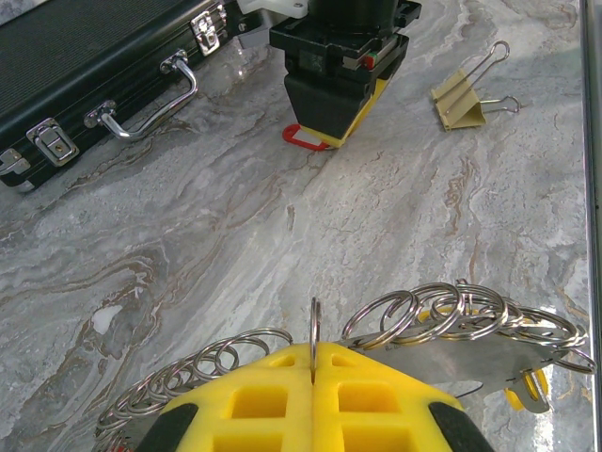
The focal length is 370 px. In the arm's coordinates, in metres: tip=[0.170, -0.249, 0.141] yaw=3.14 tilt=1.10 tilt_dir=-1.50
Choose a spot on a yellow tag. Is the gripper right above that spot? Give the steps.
Yellow tag: pixel (532, 388)
Going straight down, the gripper lands at: (349, 437)
Offset right in the picture ≈ 0.074 m
Offset up in the picture ≈ 0.006 m
Picture right, in the arm's axes = (cos(yaw), sin(yaw)) = (cos(3.14), sin(3.14)) = (-1.000, 0.002)
Picture up, in the arm's axes = (-sin(yaw), cos(yaw)) = (-0.002, -1.000)
Move = offset right · picture right + offset up · picture up = 0.074 · (-1.000, 0.002) + 0.006 · (-0.002, -1.000) = (-0.074, -0.006) m
Goal = tip + move = (0.170, -0.249) + (-0.074, -0.006) = (0.096, -0.255) m
Length of the move = √((-0.074)² + (-0.006)²) = 0.074 m
Lined up (within 0.02 m)? 0.074 ≥ 0.02, so no
